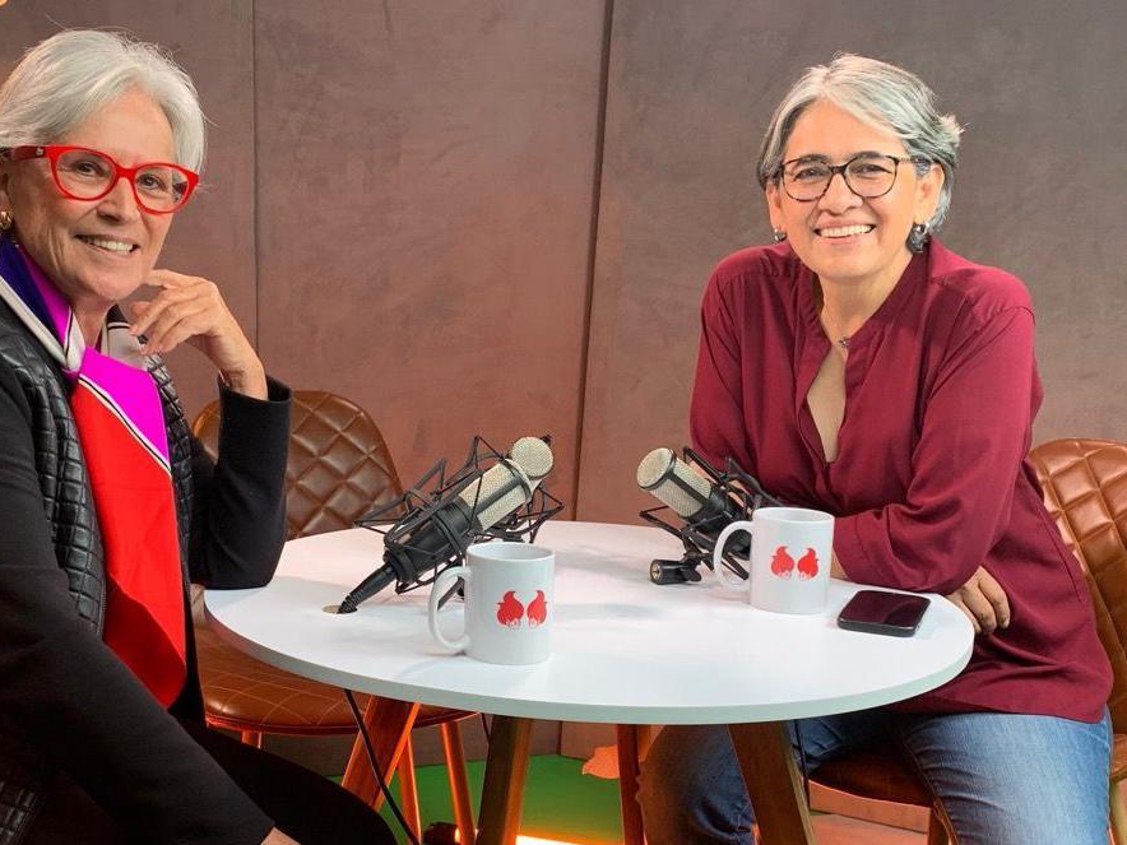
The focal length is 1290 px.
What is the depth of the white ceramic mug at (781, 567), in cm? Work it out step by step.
Edges: (712, 560), (833, 560)
True size parallel to the image plane: about 15.2 cm
Size in pixels = 833 - 712 = 121 px
Depth = focal length * true size / size in pixels = 1290 * 15.2 / 121 = 162.0 cm
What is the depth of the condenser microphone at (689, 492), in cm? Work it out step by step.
Edges: (646, 454), (718, 517)
True size parallel to the image plane: about 13.2 cm
Size in pixels = sqrt((718 - 646)^2 + (517 - 454)^2) = 96 px
Depth = focal length * true size / size in pixels = 1290 * 13.2 / 96 = 177.4 cm
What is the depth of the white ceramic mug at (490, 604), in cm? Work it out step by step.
Edges: (428, 601), (554, 601)
True size parallel to the image plane: about 13.4 cm
Size in pixels = 554 - 428 = 126 px
Depth = focal length * true size / size in pixels = 1290 * 13.4 / 126 = 137.2 cm
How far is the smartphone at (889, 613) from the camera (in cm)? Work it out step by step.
Edges: (843, 607), (923, 617)
True size parallel to the image plane: about 10.0 cm
Size in pixels = sqrt((923 - 843)^2 + (617 - 607)^2) = 81 px
Depth = focal length * true size / size in pixels = 1290 * 10.0 / 81 = 159.3 cm
